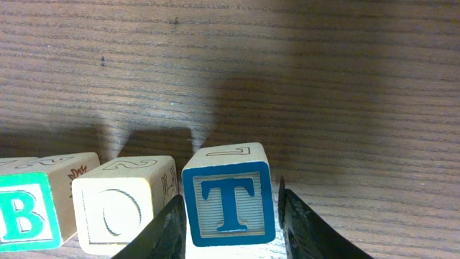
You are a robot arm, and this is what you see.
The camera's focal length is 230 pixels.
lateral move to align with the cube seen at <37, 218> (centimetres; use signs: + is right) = -7.1
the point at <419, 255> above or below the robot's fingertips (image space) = below
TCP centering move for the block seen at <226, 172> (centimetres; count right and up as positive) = [0.0, 2.5]
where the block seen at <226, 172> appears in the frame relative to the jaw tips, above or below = above
